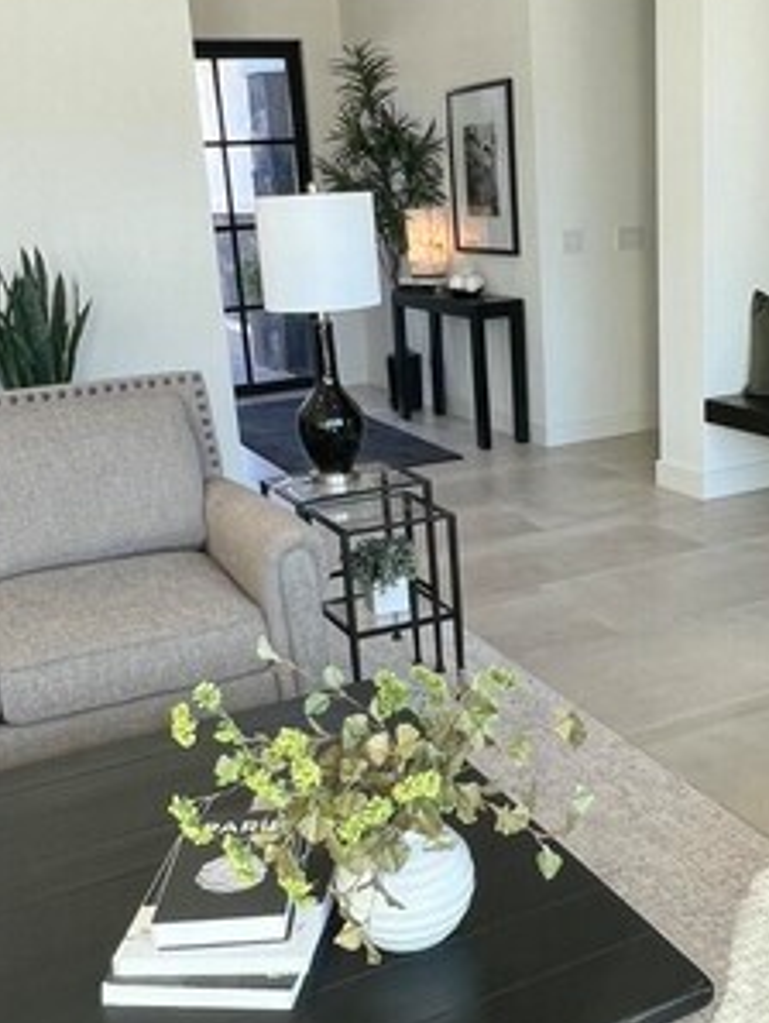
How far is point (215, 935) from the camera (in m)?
1.412
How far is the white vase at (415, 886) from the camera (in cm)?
143.8
